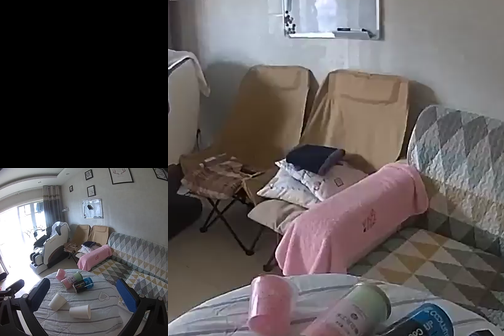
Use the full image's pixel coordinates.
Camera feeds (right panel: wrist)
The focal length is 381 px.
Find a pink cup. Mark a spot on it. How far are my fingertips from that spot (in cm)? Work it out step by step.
Where the fingertips would meet: at (300, 323), depth ≈ 13.1 cm
Pink cup: at (271, 304), depth ≈ 48.3 cm
Forward = object depth - fingertip depth = 48.3 - 13.1 = 35.2 cm
Right of the fingertips ≈ -3.8 cm
Down from the fingertips ≈ 7.0 cm
Total distance = √(forward² + right² + down²) = √(35.2² + (-3.8)² + 7.0²) = 36.1 cm
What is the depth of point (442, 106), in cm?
139.5
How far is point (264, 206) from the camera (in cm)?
156.9
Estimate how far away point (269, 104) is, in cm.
200.7
